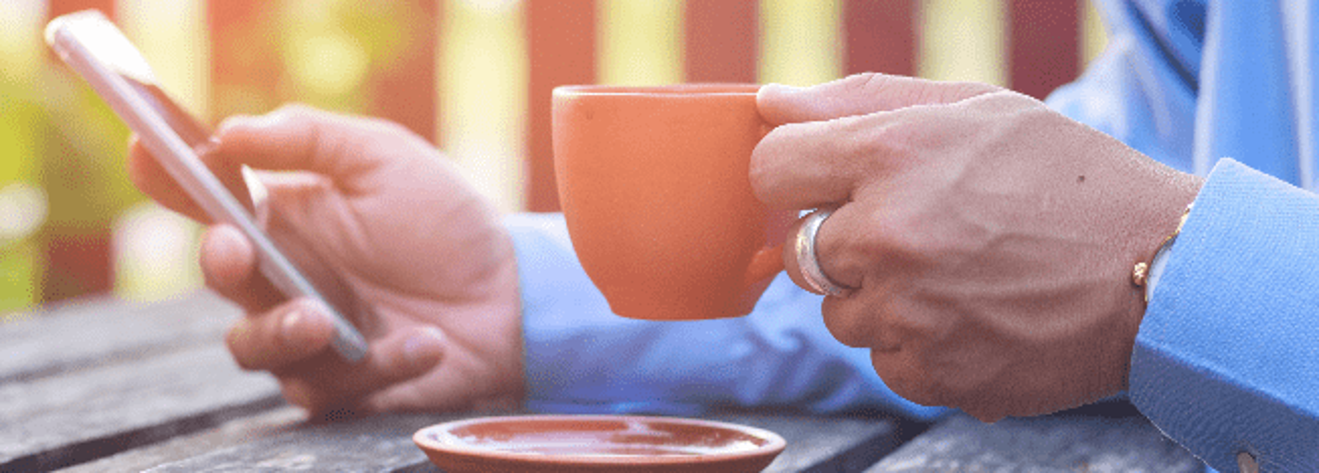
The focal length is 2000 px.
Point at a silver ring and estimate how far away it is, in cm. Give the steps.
Location: (814, 259)
Edge pixels: (808, 215), (824, 294)
Span in the image = sqrt((824 - 808)^2 + (294 - 215)^2) = 81 px
True span ≈ 2.2 cm
Distance from the camera = focal length * true span / span in the image = 2000 * 2.2 / 81 = 54.3 cm
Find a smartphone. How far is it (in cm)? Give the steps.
Location: (181, 148)
Edge pixels: (67, 15), (363, 354)
Span in the image = sqrt((363 - 67)^2 + (354 - 15)^2) = 450 px
True span ≈ 14.7 cm
Distance from the camera = focal length * true span / span in the image = 2000 * 14.7 / 450 = 65.3 cm
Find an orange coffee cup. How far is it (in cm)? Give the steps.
Location: (666, 197)
Edge pixels: (601, 85), (735, 316)
Span in the image = sqrt((735 - 601)^2 + (316 - 85)^2) = 267 px
True span ≈ 7.3 cm
Distance from the camera = focal length * true span / span in the image = 2000 * 7.3 / 267 = 54.7 cm
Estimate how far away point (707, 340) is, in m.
0.76
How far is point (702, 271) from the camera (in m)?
0.55
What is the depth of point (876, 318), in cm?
54.8
